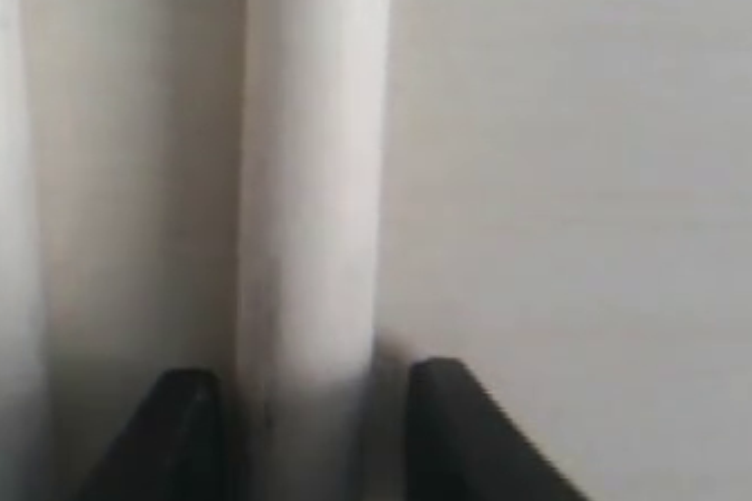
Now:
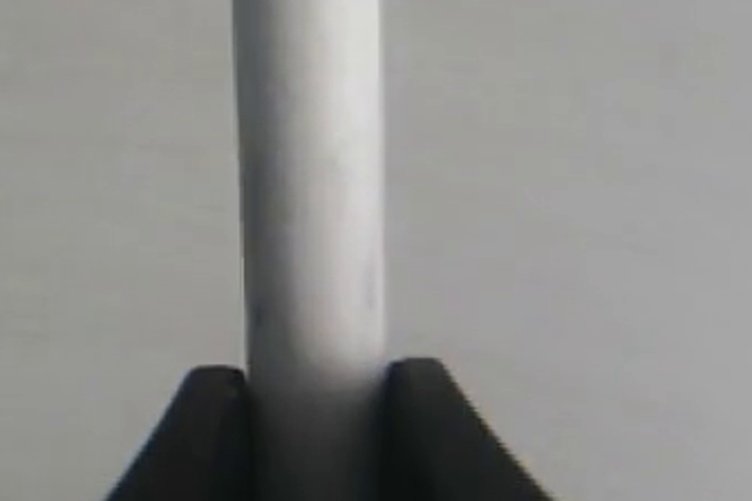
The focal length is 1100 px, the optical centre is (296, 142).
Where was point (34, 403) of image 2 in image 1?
out of view
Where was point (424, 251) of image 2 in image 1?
[745, 494]
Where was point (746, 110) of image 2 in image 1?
out of view
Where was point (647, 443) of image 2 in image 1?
out of view
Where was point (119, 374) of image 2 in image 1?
out of view
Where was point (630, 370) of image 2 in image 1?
out of view
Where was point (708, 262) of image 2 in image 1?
out of view
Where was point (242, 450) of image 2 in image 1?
on the gripper
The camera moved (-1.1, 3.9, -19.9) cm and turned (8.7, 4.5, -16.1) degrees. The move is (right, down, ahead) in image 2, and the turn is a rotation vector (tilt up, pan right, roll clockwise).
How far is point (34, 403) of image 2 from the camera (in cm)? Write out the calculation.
Same point in image 1: out of view, so can't triangulate
Estimated depth ≈ 31.9 cm
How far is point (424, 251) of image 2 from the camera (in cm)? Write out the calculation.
Same point in image 1: (745, 494)
Lens distortion: small
Without the rotation = (745, 494) rotated by (-8.7, -4.5, 16.1) degrees = (533, 782)
Disparity in y = 782 - 251 = 531 px
Pixels from centre = 782 - 142 = 640 px
Depth = (focal length * move down - pixels from centre * move ahead) / disparity = (1100 * 3.9 - 640 * (-19.9)) / 531 = (4290 - (-12736)) / 531 = 17026 / 531 = 32.1 cm
